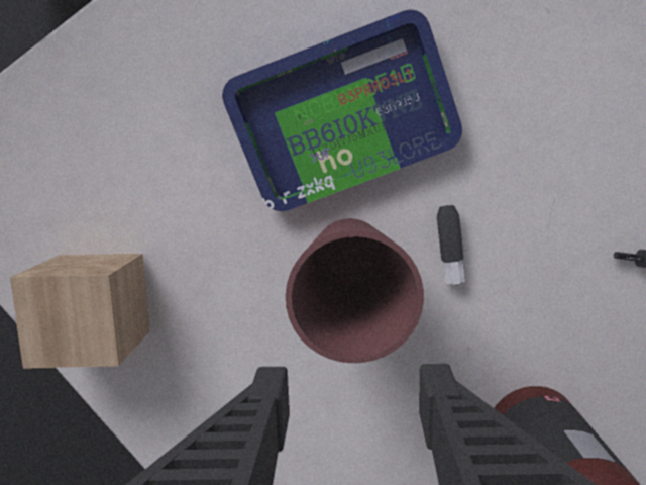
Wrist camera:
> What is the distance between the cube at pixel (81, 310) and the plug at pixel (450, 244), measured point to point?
8.6 inches
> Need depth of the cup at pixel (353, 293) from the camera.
13.2 inches
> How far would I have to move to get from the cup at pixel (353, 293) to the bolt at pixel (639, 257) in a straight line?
7.3 inches
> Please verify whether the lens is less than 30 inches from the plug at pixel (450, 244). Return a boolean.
true
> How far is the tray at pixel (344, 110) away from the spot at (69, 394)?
37.5 inches
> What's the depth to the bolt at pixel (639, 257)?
13.2 inches
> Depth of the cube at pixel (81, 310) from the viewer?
12.0 inches
